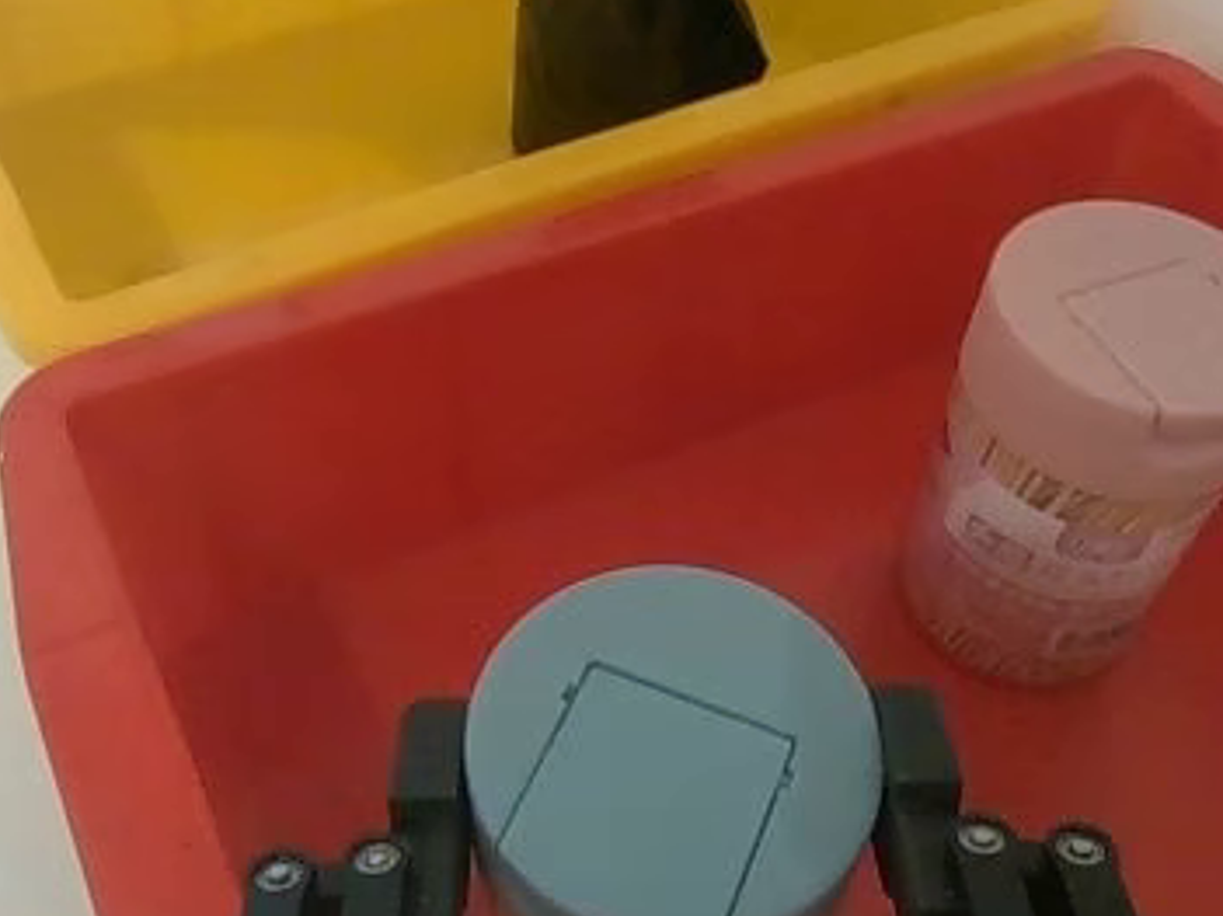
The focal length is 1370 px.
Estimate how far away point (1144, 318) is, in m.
0.21
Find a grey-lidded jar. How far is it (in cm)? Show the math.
Location: (632, 872)
Edges: (472, 800), (879, 742)
Apparent size = √((879 - 472)² + (800 - 742)²) = 411 px
True size ≈ 5.0 cm
Distance from the camera = focal length · true size / apparent size = 1370 · 5.0 / 411 = 16.7 cm
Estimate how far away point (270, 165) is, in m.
0.35
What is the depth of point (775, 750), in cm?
16.6
